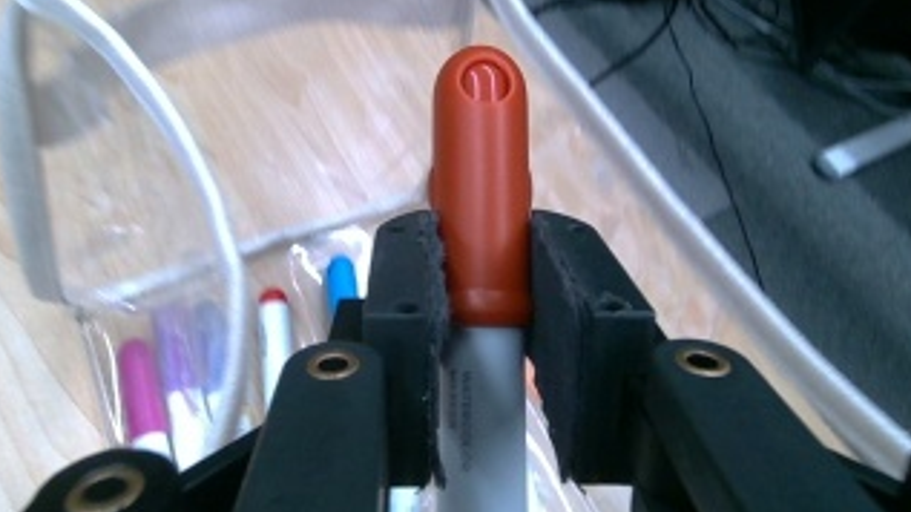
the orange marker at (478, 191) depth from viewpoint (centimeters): 10.9
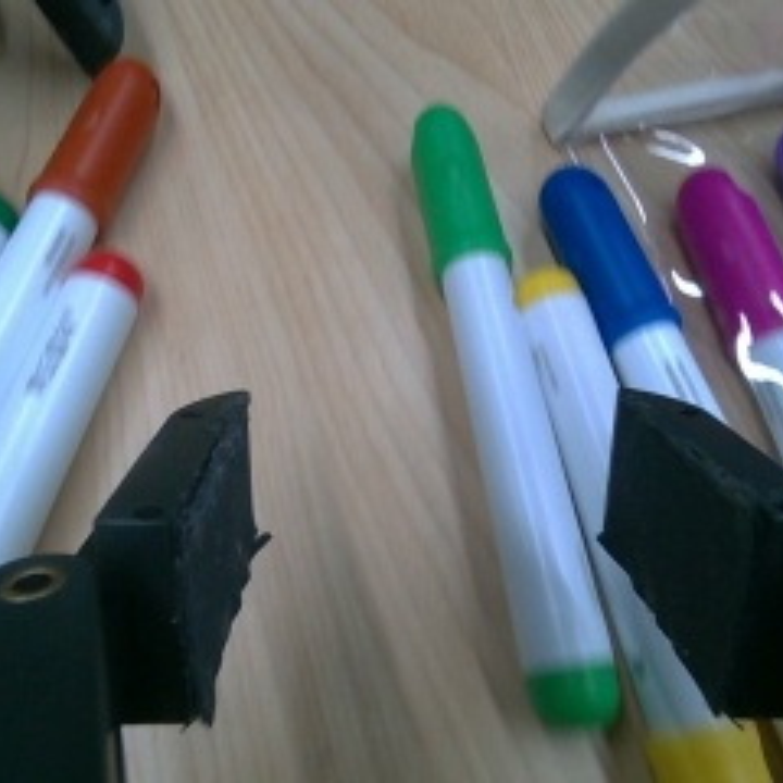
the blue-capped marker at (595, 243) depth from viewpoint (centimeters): 15.1
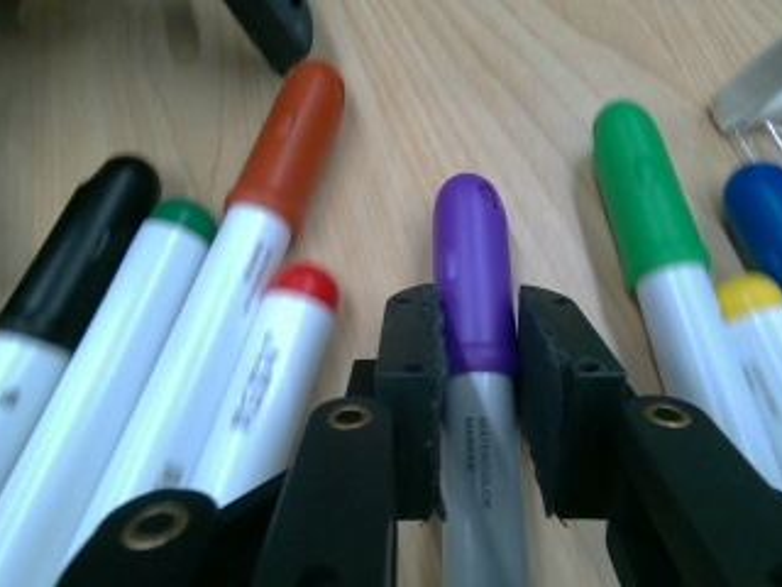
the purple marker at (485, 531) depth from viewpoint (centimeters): 8.0
